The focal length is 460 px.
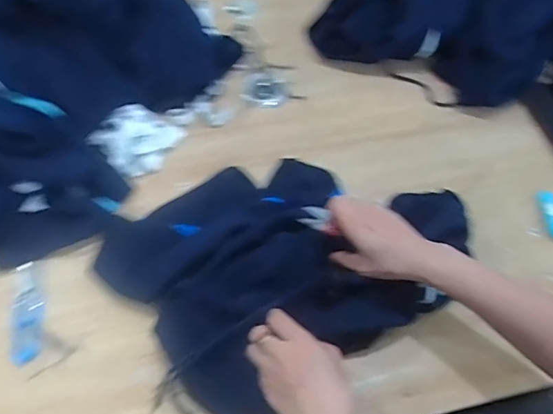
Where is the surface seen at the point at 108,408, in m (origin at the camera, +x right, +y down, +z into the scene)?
(-0.180, 0.218, 0.511)

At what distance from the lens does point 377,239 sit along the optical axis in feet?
1.606

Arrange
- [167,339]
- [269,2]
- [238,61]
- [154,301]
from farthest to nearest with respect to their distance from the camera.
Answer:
[269,2]
[238,61]
[154,301]
[167,339]

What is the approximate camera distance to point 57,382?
20.59 inches

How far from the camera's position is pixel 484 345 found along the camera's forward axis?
515 mm

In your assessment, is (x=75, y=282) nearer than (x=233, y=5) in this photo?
Yes

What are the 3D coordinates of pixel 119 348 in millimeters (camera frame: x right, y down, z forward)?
(-177, 161, 535)

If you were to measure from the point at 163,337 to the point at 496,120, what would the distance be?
54.5cm

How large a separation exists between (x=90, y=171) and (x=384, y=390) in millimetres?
445

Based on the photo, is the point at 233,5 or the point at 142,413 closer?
the point at 142,413

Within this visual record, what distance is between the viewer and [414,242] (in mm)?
490

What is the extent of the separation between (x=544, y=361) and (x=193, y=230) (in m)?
0.401

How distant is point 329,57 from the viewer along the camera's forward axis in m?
0.749

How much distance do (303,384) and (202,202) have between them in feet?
0.869

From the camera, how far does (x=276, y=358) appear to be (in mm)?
449

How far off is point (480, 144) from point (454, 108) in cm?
7.0

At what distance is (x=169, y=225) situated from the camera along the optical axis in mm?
584

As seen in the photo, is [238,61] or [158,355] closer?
[158,355]

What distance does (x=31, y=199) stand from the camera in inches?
23.07

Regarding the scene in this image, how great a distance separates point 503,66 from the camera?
26.56 inches

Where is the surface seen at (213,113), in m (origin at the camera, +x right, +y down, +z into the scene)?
(-0.093, -0.140, 0.687)

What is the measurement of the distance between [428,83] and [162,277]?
0.488 meters

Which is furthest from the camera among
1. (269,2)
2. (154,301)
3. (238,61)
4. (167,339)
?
(269,2)
